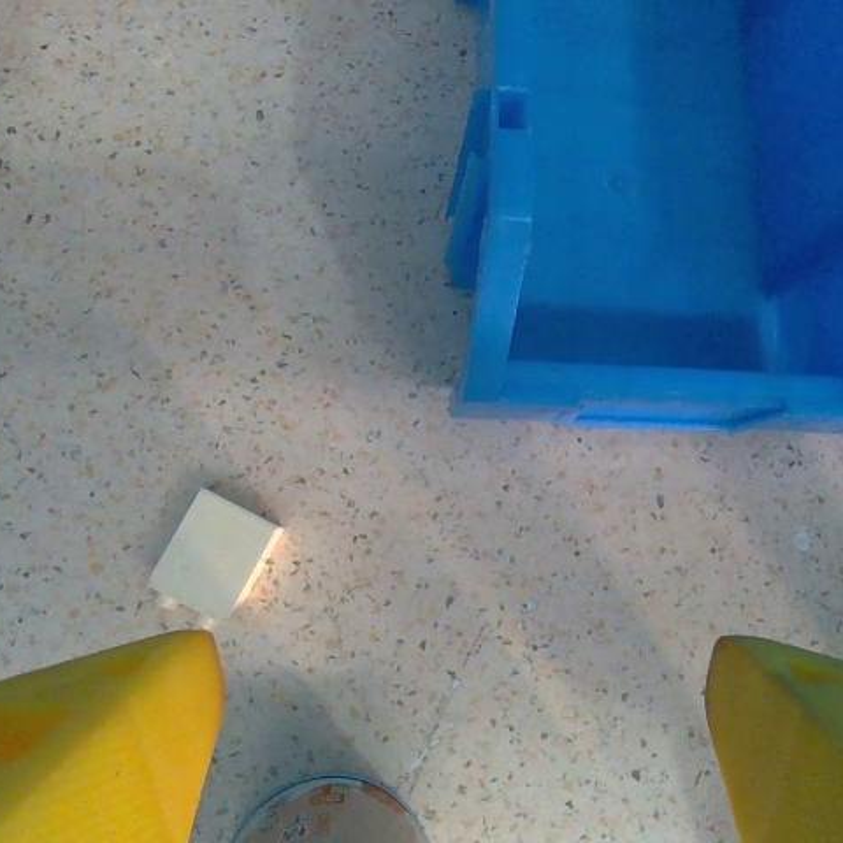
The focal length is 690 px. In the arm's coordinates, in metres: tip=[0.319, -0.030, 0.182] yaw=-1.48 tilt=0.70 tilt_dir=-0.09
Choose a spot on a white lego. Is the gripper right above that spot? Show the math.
White lego: pixel (213, 561)
Where the gripper would land: (395, 607)
Gap right in the picture ≈ -0.065 m
Gap up in the picture ≈ 0.017 m
Picture right, in the arm's axes = (cos(yaw), sin(yaw)) = (cos(-1.48), sin(-1.48)) = (0.091, -0.996)
Picture up, in the arm's axes = (-sin(yaw), cos(yaw)) = (0.996, 0.091)
Move = gap right × picture right + gap up × picture up = -0.065 × (0.091, -0.996) + 0.017 × (0.996, 0.091) = (0.011, 0.066) m
Goal = tip + move = (0.319, -0.030) + (0.011, 0.066) = (0.330, 0.036) m
Length of the move = √(0.011² + 0.066²) = 0.067 m
Lined up (within 0.02 m)? 0.067 ≥ 0.02, so no
